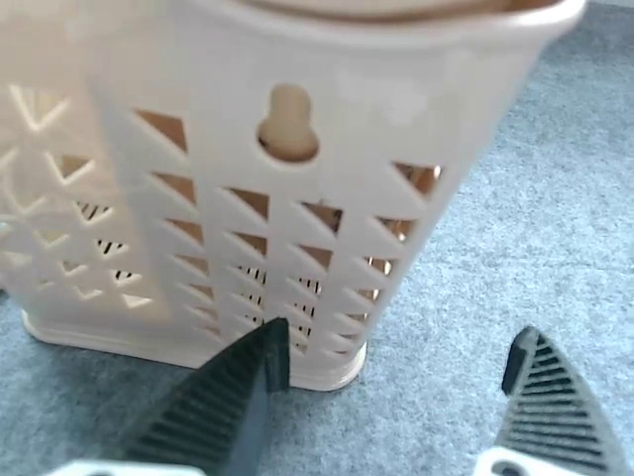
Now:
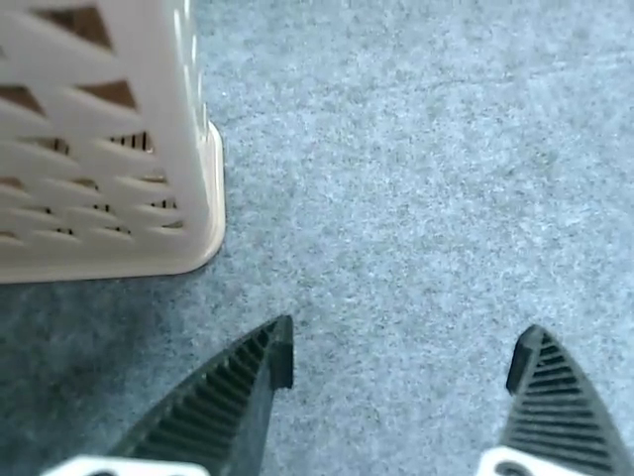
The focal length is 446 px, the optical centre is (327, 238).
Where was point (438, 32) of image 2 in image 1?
[567, 217]
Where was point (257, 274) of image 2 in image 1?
[386, 407]
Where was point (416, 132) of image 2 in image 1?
[543, 304]
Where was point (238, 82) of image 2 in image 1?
hidden
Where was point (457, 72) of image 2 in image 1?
[583, 256]
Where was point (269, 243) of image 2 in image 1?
[401, 380]
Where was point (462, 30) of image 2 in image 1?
[589, 219]
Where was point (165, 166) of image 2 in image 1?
[375, 311]
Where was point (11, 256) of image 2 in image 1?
[201, 345]
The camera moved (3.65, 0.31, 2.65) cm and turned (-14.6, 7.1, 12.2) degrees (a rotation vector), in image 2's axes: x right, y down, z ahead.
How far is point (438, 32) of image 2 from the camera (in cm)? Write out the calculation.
In image 1: (567, 217)
Lens distortion: small
Without the rotation = (567, 217) rotated by (14.6, -7.1, -12.2) degrees = (490, 59)
Shift in x = 490 - 438 = 52 px
Pixels from centre = 490 - 327 = 163 px
Depth = (focal length * move right - pixels from centre * move ahead) / shift = (446 * 3.65 - 163 * 2.65) / 52 = (1627.9 - 431.95) / 52 = 1195.95 / 52 = 23.0 cm
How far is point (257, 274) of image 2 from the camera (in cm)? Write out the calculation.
In image 1: (386, 407)
Lens distortion: small
Without the rotation = (386, 407) rotated by (14.6, -7.1, -12.2) degrees = (349, 276)
Shift in x = 349 - 257 = 92 px
Pixels from centre = 349 - 327 = 22 px
Depth = (focal length * move right - pixels from centre * move ahead) / shift = (446 * 3.65 - 22 * 2.65) / 92 = (1627.9 - 58.3) / 92 = 1569.6 / 92 = 17.1 cm
